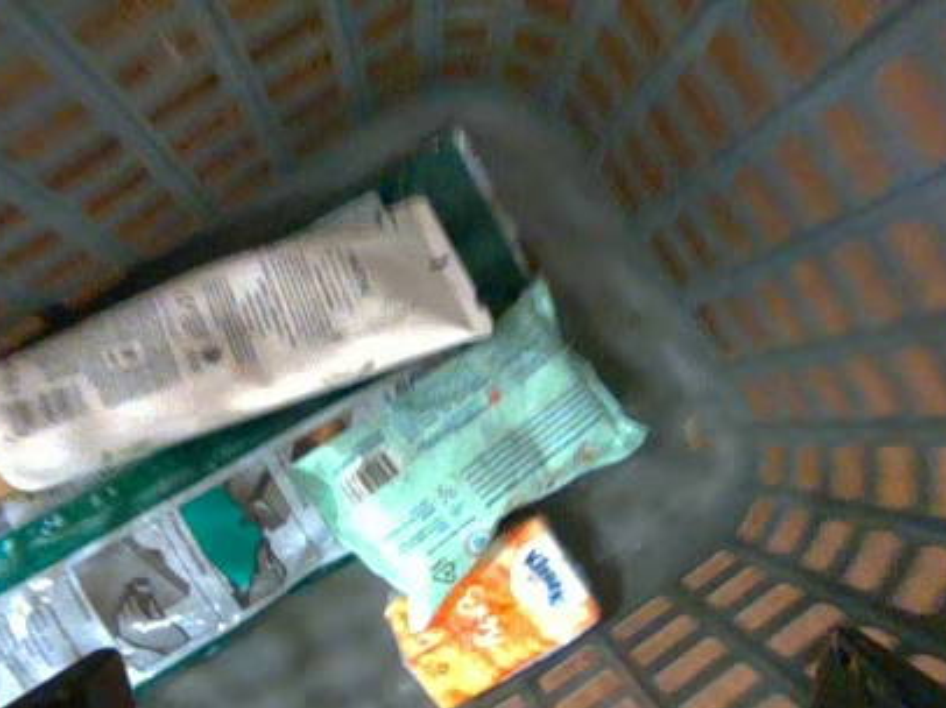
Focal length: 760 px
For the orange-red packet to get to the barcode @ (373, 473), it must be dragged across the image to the left.
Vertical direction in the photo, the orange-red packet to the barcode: up.
